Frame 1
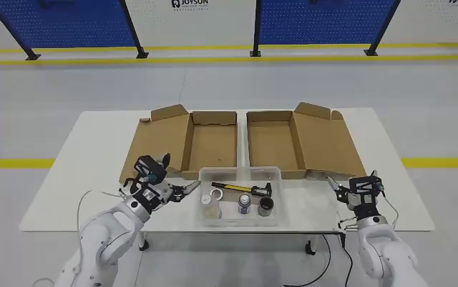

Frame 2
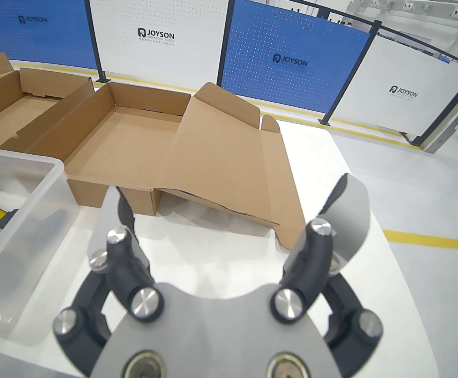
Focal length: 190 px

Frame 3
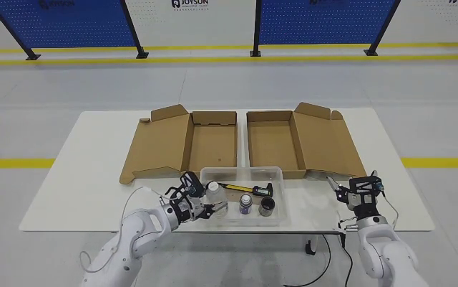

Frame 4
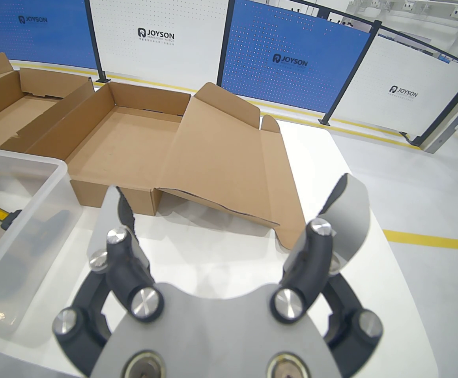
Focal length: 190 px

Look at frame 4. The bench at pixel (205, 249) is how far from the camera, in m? 0.29
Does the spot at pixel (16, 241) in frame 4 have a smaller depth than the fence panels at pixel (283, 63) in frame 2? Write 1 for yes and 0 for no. 1
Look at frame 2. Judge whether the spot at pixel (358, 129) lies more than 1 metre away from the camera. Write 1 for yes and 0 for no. 1
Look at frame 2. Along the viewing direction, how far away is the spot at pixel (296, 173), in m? 0.44
